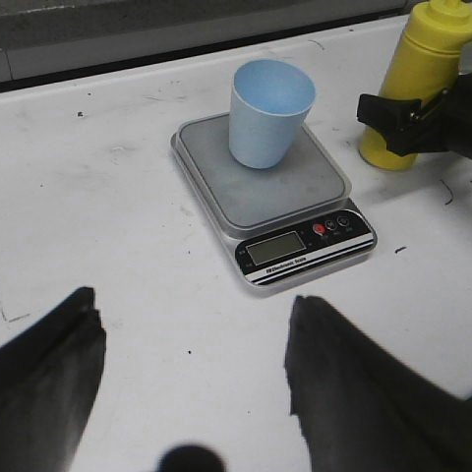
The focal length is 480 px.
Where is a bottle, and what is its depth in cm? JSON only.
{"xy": [440, 25], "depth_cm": 42.8}
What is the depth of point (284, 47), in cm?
66.9
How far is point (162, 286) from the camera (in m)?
0.43
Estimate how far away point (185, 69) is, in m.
0.61
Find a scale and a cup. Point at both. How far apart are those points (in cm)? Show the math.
Scale: pixel (289, 226), depth ≈ 46.1 cm
Cup: pixel (271, 92), depth ≈ 45.8 cm
Gap across the image ≈ 12.7 cm
Depth gap = 46.1 - 45.8 = 0.3 cm
Straight-line distance = √(gap across the image² + depth gap²) = √(12.7² + 0.3²) = 12.7 cm
